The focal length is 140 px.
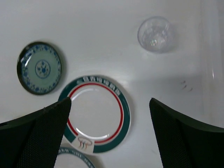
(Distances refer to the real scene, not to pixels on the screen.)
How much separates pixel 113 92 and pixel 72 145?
0.18 metres

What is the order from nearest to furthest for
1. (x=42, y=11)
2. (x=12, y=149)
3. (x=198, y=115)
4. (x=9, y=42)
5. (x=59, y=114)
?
(x=12, y=149) → (x=59, y=114) → (x=198, y=115) → (x=42, y=11) → (x=9, y=42)

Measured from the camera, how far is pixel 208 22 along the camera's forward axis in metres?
0.28

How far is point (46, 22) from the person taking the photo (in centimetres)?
38.1

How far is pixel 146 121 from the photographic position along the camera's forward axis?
328 mm

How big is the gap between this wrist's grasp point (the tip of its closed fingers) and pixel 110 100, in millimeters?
192

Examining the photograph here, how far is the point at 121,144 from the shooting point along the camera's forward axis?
1.078 ft

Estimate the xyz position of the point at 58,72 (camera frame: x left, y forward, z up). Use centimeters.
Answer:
(15.6, 37.5, 2.9)

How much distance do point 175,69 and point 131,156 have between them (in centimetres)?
23.6

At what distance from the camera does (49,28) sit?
0.38 metres

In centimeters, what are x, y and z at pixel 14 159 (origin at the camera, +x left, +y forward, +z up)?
(5.2, 7.0, -4.0)

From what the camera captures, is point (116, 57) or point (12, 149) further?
point (116, 57)

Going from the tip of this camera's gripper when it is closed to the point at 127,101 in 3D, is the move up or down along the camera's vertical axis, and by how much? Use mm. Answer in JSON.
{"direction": "down", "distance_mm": 25}

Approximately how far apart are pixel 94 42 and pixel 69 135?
253 mm

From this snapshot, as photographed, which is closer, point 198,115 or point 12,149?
point 12,149

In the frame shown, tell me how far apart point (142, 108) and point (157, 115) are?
0.21 metres

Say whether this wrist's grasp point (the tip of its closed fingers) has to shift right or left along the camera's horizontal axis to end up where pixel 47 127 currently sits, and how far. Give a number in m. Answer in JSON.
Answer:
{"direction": "left", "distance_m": 0.044}

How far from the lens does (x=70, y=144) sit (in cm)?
35.8

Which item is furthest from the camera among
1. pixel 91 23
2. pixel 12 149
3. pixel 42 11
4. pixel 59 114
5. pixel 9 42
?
pixel 9 42

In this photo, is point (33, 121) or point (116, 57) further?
point (116, 57)

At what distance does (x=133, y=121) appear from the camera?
0.34 m

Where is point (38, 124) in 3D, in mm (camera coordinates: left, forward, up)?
(50, 90, -28)

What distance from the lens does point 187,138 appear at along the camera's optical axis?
72 mm

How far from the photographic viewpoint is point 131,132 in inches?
13.30

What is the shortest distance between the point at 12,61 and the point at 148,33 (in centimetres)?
40.8

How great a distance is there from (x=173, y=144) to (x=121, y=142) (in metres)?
0.26

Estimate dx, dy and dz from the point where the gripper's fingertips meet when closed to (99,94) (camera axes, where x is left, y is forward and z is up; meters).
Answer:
(0.033, 0.197, -0.010)
